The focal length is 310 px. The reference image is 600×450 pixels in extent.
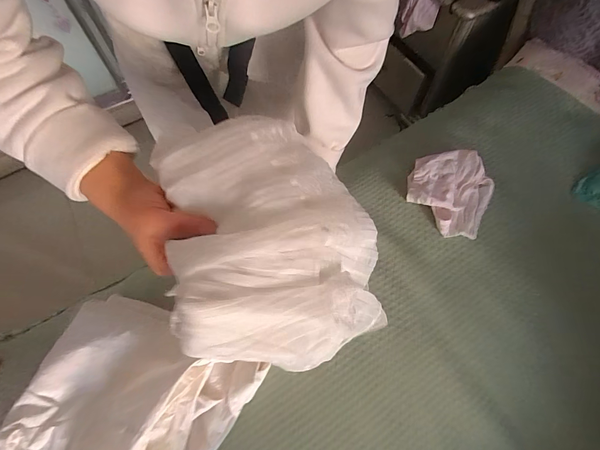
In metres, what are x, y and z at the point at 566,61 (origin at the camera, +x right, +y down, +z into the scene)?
(0.649, -0.399, 0.755)

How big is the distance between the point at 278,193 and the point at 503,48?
100.3cm

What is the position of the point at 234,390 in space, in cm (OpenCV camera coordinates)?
(-10.0, 25.2, 47.3)

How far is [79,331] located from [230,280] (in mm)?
400

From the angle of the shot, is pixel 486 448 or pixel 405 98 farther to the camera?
pixel 405 98

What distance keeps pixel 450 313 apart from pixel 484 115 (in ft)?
1.618

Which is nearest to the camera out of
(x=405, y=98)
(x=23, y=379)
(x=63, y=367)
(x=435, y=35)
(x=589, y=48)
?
(x=63, y=367)

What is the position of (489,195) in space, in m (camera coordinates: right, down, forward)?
(0.392, -0.061, 0.643)

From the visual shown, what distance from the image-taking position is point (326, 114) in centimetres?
40.8

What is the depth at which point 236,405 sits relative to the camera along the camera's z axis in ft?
1.541

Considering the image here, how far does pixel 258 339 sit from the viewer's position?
0.708 ft

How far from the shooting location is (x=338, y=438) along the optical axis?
0.488m

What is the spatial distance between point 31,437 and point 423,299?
62.2cm

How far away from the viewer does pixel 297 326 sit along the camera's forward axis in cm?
23.0

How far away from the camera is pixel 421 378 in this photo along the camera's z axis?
0.531m

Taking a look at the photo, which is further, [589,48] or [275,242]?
[589,48]

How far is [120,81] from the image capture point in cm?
62.7

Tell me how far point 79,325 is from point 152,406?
18.4 centimetres

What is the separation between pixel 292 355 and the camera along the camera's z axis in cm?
22.8

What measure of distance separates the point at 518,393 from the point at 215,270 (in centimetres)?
58.2

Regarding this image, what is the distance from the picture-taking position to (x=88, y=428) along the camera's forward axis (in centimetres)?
41.4

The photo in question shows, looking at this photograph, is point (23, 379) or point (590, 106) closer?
point (23, 379)

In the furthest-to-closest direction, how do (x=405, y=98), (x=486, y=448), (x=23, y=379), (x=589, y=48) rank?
1. (x=405, y=98)
2. (x=589, y=48)
3. (x=23, y=379)
4. (x=486, y=448)
